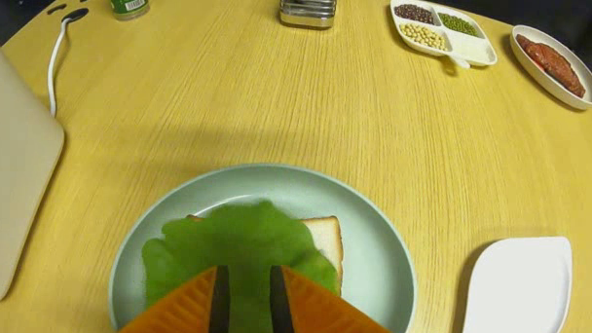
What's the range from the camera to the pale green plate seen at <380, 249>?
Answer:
22.5 centimeters
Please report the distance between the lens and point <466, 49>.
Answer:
38.6 centimeters
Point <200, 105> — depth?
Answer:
31.7 centimeters
